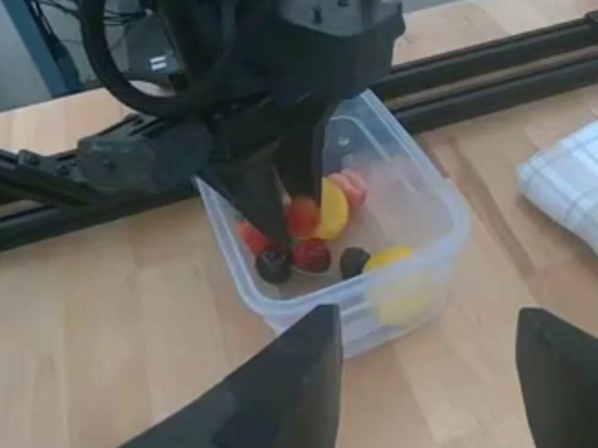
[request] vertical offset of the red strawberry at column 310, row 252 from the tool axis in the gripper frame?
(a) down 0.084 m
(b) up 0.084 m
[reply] a
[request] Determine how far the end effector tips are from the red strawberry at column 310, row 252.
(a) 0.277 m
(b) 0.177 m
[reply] a
